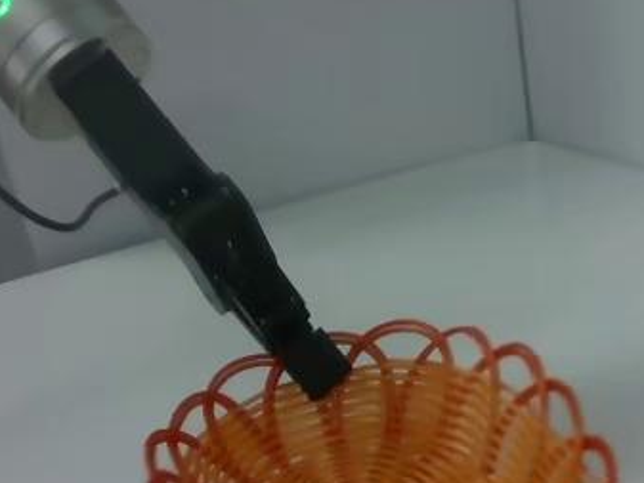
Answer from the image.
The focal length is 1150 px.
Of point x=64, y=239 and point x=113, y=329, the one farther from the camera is point x=64, y=239.
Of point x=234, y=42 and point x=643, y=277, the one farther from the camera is point x=234, y=42.
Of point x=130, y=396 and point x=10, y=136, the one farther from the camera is point x=10, y=136.
